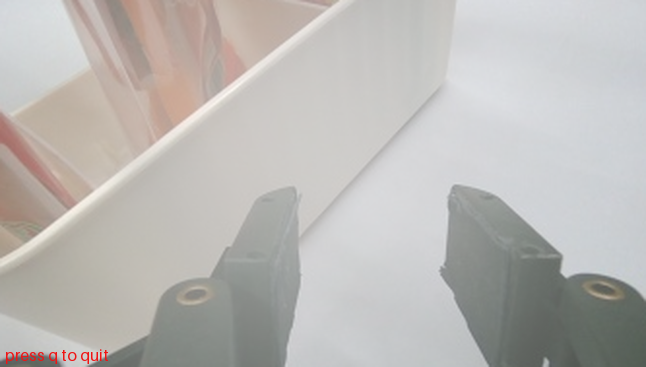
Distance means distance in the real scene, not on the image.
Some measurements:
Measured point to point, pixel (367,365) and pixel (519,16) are 246 millimetres apart.
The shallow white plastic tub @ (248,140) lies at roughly 127 millimetres from the camera.
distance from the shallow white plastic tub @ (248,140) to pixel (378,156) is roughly 101 millimetres
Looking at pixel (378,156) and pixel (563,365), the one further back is pixel (378,156).
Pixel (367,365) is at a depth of 149 millimetres.
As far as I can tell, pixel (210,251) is 124 millimetres from the camera.
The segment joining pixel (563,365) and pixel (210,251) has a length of 93 millimetres.
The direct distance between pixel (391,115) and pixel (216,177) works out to 103 millimetres.
